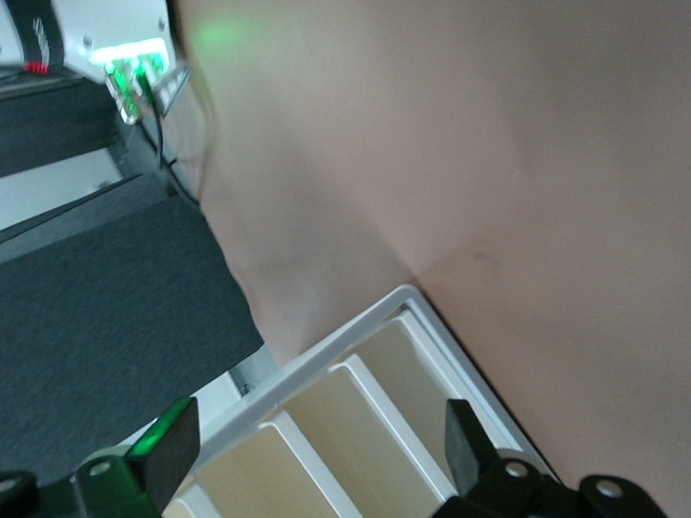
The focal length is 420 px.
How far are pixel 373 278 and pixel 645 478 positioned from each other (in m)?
0.255

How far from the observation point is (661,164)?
19.3 cm

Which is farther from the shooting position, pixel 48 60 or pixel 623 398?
pixel 48 60

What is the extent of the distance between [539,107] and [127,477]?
0.238m

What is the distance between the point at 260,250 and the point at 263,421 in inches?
13.15

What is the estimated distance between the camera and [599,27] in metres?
0.187

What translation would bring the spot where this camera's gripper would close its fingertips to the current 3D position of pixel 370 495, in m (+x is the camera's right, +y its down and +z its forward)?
(0.026, 0.103, 0.131)

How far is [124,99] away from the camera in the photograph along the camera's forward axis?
53.4 centimetres

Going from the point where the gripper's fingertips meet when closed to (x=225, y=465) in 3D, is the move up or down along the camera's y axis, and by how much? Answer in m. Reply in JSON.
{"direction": "down", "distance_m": 0.062}

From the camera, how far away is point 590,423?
294mm

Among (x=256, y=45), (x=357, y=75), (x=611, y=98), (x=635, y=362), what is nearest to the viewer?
(x=611, y=98)

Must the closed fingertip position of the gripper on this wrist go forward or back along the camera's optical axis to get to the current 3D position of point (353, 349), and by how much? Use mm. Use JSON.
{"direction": "forward", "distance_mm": 155}

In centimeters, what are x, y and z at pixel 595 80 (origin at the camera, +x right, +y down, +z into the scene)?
(11.7, -8.7, 19.7)

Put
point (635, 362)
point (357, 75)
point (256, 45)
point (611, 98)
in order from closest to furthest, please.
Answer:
point (611, 98)
point (635, 362)
point (357, 75)
point (256, 45)

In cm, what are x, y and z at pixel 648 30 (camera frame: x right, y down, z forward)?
(12.6, -9.8, 17.5)

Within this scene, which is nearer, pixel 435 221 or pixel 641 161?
pixel 641 161

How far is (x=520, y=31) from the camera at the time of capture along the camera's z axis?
0.211 meters

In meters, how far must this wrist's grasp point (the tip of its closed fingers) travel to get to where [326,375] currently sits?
0.144

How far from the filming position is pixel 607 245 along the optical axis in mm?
228

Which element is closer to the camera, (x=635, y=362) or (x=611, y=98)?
(x=611, y=98)

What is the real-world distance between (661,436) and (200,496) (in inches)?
11.07

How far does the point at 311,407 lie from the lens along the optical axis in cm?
29.6

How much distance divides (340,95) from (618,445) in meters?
0.322

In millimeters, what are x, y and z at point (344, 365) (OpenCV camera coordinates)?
(-3, 75, 310)

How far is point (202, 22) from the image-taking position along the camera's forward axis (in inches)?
16.61

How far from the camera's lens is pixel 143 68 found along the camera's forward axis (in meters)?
0.491

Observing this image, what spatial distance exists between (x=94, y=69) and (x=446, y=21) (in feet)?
1.280
